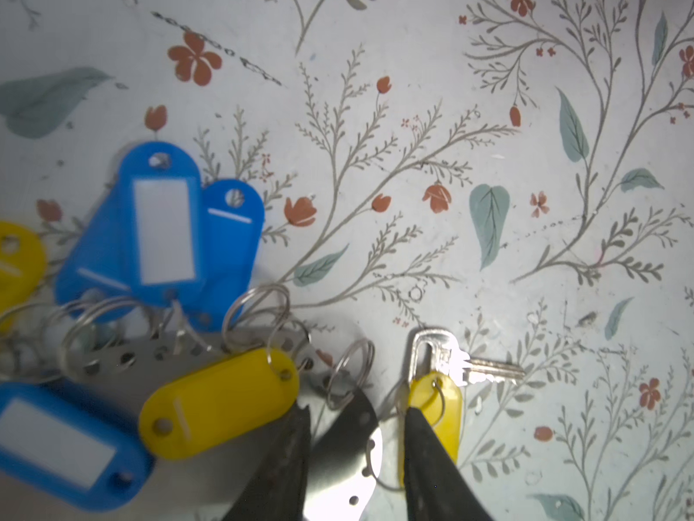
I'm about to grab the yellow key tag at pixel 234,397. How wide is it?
Close to 2.3 cm.

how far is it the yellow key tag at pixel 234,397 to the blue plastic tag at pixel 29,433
The distance is about 5.8 cm.

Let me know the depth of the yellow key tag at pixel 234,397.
Close to 9.4 cm.

